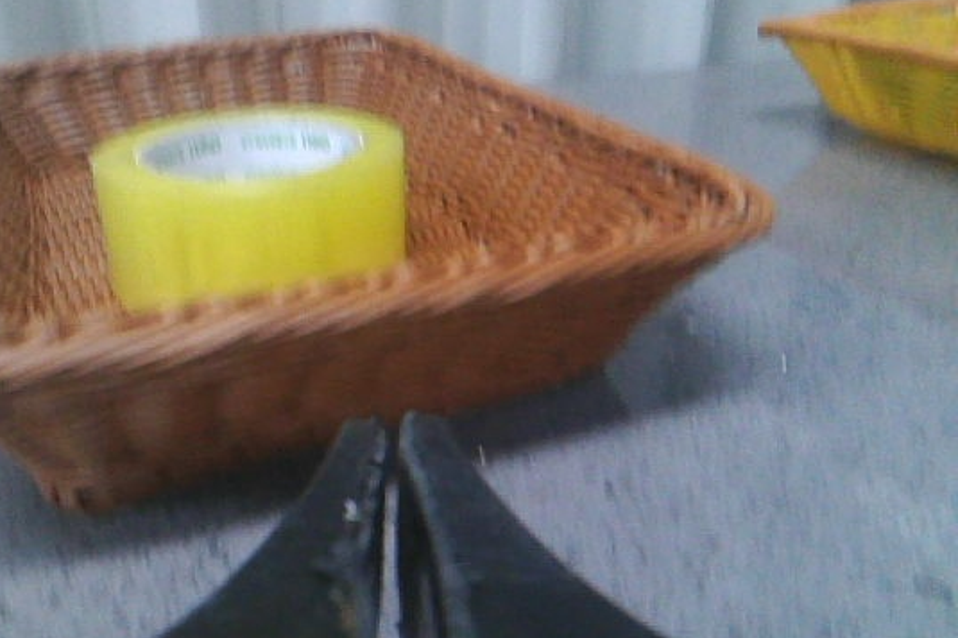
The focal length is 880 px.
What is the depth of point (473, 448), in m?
0.25
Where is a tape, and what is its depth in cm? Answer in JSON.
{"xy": [251, 201], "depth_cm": 26.4}
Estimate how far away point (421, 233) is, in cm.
36.1
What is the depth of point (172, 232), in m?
0.27
